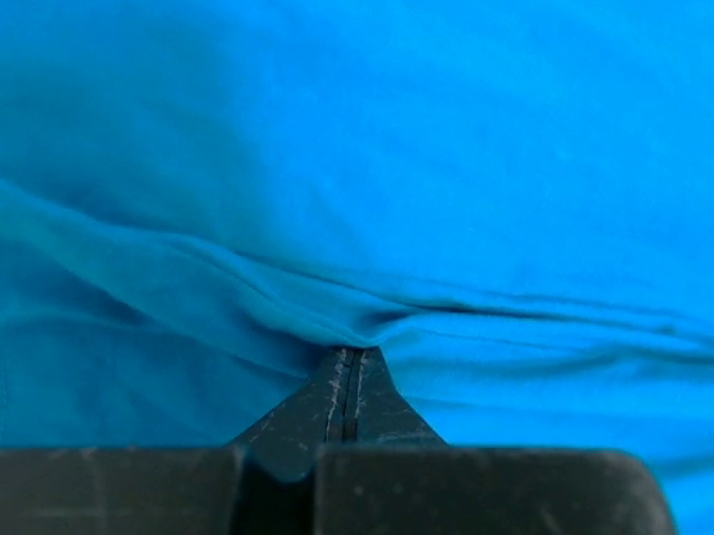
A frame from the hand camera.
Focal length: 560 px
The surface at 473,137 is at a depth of 140 mm.
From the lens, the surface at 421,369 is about 150 mm away.
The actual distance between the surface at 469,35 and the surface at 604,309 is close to 81 mm.
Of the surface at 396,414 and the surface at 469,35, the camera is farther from the surface at 469,35.
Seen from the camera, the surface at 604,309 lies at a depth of 150 mm.
